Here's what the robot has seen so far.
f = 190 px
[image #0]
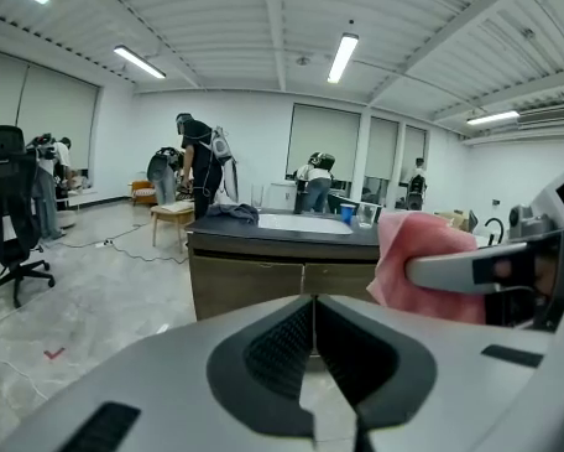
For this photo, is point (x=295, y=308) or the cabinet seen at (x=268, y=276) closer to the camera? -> point (x=295, y=308)
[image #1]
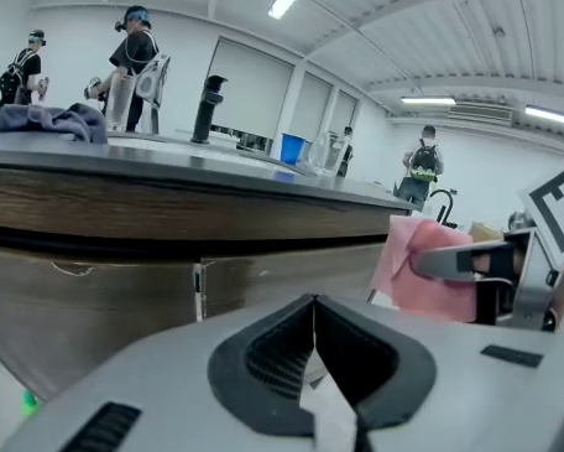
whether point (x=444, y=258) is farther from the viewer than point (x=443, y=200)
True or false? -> false
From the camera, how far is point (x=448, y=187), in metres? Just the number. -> 3.28
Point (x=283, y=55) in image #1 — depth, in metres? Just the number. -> 2.86
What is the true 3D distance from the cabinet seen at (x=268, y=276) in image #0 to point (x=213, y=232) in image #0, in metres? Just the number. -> 0.23
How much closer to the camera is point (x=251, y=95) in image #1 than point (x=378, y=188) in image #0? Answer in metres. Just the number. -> 0.99
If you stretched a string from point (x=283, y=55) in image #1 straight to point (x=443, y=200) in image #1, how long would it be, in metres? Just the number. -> 4.75
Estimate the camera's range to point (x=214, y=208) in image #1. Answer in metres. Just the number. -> 0.17
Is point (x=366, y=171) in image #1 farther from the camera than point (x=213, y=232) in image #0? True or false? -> true
